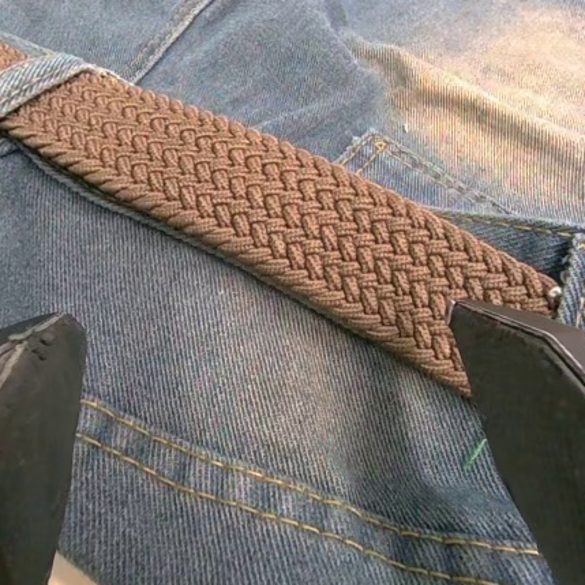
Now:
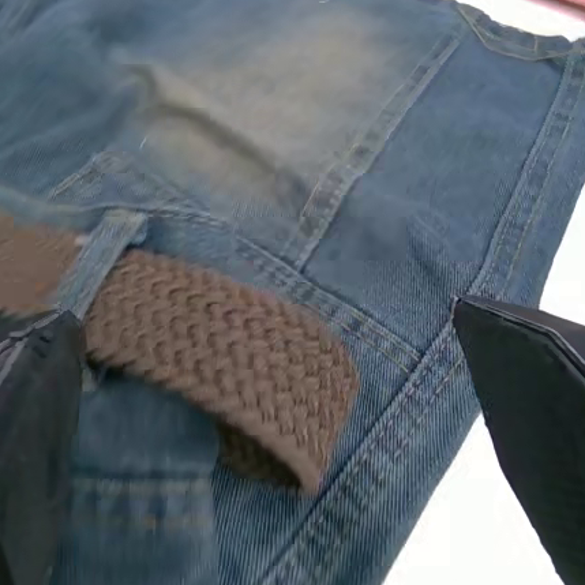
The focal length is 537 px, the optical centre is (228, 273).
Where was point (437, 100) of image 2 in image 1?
out of view
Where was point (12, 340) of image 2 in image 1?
on the gripper
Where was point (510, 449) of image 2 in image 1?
on the gripper
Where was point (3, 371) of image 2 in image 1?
on the gripper
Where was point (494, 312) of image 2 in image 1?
on the gripper
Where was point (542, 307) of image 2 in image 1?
out of view
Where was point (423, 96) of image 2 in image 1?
out of view
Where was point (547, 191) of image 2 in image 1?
out of view
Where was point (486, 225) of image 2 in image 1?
out of view
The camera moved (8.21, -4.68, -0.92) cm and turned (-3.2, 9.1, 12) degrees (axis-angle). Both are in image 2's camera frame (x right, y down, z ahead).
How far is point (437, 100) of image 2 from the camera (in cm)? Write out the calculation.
Same point in image 1: out of view, so can't triangulate
Depth ≈ 24.0 cm
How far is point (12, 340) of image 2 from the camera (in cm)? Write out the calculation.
Same point in image 1: it moves with the camera, so can't triangulate
Depth ≈ 7.5 cm
